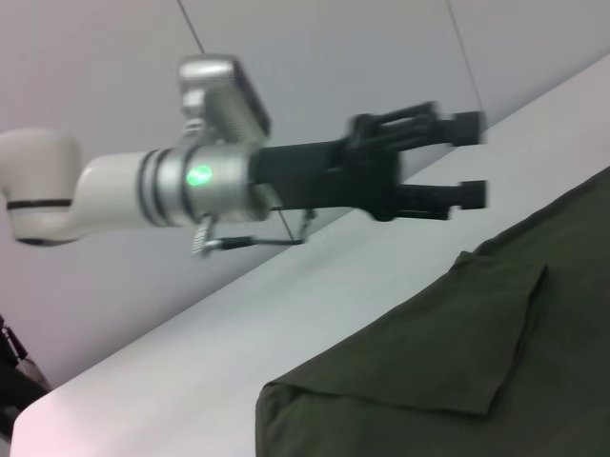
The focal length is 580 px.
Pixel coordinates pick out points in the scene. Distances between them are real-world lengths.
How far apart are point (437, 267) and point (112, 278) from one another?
0.473 meters

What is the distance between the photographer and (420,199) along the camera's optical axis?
1.352 feet

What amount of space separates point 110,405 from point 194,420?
6.52 inches

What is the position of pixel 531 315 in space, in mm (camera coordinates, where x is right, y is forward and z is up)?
(177, 468, -69)

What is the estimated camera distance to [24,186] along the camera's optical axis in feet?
1.520

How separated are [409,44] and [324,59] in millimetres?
145

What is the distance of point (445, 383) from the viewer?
0.438 m

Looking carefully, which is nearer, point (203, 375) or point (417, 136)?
point (417, 136)

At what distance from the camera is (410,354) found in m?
0.488

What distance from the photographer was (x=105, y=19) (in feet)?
2.423

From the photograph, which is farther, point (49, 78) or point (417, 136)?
point (49, 78)

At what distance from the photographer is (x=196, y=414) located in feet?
1.889

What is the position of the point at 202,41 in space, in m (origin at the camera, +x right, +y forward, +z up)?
(-0.147, 0.789, 0.257)

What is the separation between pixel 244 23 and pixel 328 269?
1.187ft

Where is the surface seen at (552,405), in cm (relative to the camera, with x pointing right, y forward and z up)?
(15.7, 37.9, -11.4)

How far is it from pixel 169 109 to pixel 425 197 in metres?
0.493

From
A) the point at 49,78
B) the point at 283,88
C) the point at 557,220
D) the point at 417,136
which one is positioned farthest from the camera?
the point at 283,88

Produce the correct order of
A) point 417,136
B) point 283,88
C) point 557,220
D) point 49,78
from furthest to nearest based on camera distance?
point 283,88, point 49,78, point 557,220, point 417,136

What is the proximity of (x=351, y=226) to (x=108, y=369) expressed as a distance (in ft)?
1.273

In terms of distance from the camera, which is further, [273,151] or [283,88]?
[283,88]

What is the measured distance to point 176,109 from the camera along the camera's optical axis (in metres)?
0.799

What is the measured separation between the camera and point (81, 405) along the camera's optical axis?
0.714 metres

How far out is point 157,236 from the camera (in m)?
0.840
